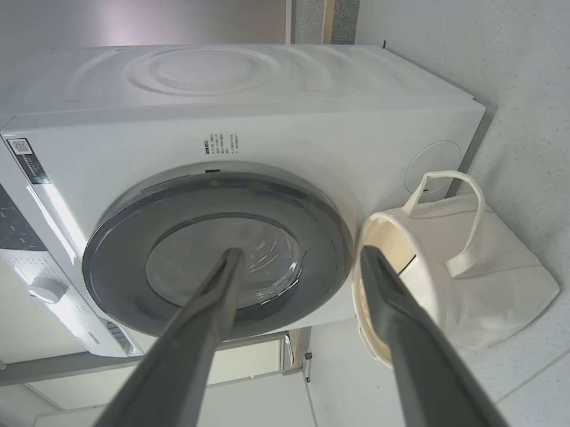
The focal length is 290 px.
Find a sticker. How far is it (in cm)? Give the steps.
Position in the image: (28, 161)
Endpoints: (15, 138), (40, 183)
Size in pixels = √((40 − 15)² + (183 − 138)²) = 51 px
Real size ≈ 6.3 cm
Depth = focal length × real size ÷ size in pixels = 290 × 6.3 ÷ 51 = 35.8 cm
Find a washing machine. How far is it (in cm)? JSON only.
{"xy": [128, 159], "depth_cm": 39.5}
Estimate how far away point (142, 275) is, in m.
0.52
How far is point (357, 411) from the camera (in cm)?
139.5
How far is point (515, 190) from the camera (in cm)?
47.9
